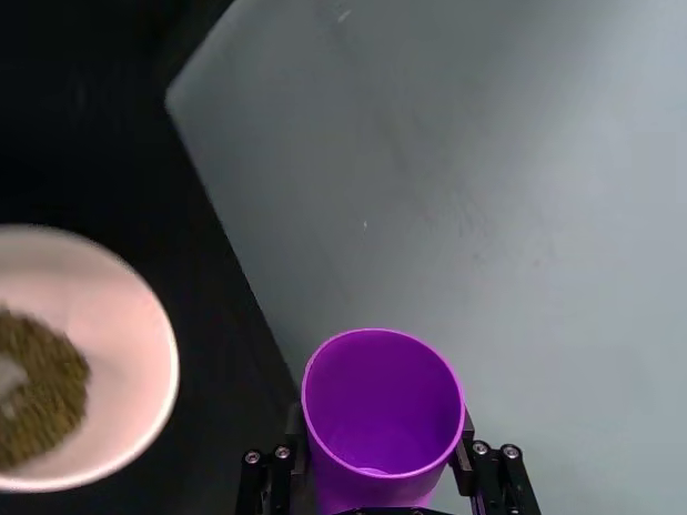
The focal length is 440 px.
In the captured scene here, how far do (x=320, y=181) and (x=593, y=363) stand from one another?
0.510 meters

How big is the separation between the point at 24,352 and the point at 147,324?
6.9cm

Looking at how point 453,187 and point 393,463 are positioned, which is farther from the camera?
point 453,187

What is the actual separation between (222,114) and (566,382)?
2.501 ft

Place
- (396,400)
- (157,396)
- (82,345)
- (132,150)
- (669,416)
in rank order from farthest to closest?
(669,416)
(132,150)
(82,345)
(157,396)
(396,400)

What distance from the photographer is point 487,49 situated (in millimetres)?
638

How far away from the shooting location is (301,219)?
0.796m

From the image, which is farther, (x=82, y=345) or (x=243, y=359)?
(x=243, y=359)

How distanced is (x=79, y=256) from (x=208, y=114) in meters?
0.697

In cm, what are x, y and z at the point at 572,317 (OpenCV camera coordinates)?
(32.3, 8.5, 61.2)

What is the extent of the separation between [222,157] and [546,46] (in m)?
0.595

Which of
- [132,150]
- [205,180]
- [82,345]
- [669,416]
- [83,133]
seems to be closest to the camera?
[82,345]

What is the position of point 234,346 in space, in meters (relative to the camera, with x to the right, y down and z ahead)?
(-0.103, 0.085, 0.417)

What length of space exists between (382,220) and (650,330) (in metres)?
0.408

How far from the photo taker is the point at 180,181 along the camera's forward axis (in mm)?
467

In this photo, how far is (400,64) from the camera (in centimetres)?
69.6

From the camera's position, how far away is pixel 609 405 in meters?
0.599

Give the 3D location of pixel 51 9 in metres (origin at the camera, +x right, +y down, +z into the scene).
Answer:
(-0.290, -0.247, 0.433)

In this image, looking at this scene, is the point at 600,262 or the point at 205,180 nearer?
the point at 600,262

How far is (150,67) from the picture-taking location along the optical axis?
523 mm

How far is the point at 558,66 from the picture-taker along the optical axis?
0.599 metres

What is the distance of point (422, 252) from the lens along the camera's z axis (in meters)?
0.700

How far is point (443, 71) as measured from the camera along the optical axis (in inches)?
26.27
